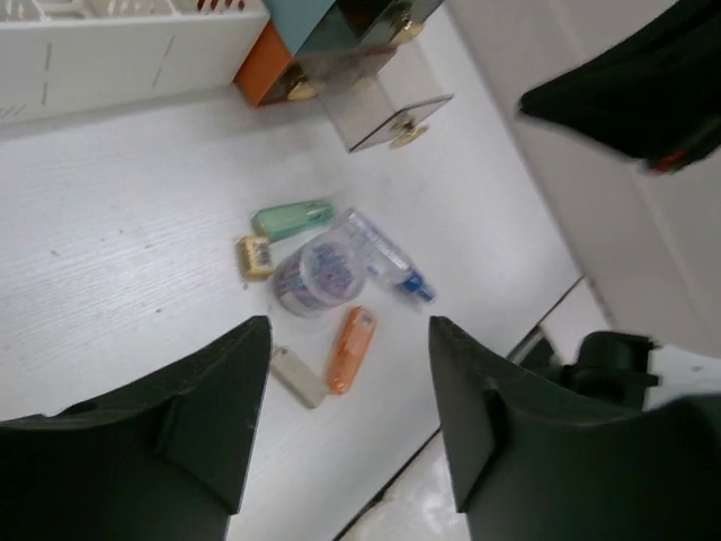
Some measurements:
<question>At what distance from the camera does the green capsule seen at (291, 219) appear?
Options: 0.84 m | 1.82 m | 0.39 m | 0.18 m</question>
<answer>0.39 m</answer>
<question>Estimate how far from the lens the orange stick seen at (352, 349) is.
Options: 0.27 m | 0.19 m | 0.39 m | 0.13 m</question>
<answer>0.39 m</answer>
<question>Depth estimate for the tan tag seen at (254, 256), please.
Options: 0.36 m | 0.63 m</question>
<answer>0.36 m</answer>
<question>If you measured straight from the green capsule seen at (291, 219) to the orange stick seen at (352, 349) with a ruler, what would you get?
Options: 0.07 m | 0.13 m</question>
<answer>0.13 m</answer>
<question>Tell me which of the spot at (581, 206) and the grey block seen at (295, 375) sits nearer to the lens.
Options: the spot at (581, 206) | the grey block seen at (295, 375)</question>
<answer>the grey block seen at (295, 375)</answer>
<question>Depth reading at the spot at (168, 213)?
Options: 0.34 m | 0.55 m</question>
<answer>0.34 m</answer>
